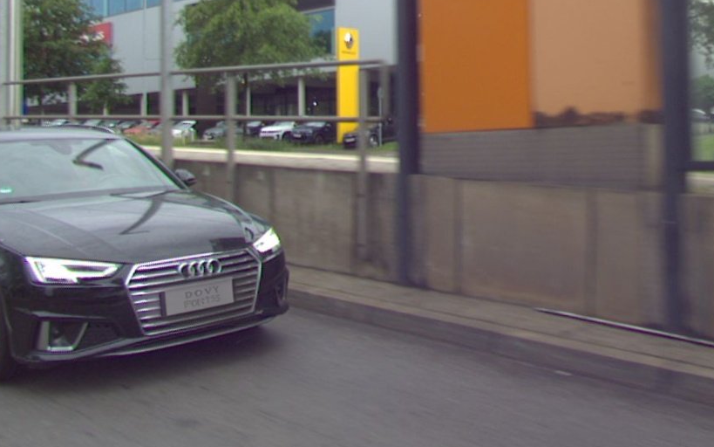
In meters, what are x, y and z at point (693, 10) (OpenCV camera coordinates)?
(1.96, -1.20, 4.77)

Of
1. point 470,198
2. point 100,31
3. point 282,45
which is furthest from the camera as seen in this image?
point 100,31

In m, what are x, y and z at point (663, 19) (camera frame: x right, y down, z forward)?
(1.94, -1.24, 5.21)

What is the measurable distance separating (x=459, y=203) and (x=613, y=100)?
1511 mm

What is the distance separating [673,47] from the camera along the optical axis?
498cm

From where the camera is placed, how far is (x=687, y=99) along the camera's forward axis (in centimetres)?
494

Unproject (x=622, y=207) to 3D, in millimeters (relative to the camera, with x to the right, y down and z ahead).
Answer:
(1665, -84, 5338)

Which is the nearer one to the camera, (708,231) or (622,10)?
(708,231)

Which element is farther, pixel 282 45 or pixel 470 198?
pixel 282 45

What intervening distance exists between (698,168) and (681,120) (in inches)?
11.3

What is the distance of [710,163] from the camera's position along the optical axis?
4835mm

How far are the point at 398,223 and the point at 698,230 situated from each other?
2575 mm

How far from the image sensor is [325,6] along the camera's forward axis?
55462 mm

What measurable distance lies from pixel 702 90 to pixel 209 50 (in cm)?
3971

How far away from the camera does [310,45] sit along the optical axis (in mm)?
46087

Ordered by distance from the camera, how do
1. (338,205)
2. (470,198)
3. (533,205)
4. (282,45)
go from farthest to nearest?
1. (282,45)
2. (338,205)
3. (470,198)
4. (533,205)

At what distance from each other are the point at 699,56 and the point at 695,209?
882 mm

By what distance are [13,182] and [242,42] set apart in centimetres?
3714

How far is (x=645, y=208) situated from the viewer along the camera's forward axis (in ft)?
17.1

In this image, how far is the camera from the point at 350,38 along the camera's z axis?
49.3 m

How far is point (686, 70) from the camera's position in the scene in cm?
491

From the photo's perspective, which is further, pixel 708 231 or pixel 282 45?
pixel 282 45

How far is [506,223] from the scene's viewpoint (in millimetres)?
6055
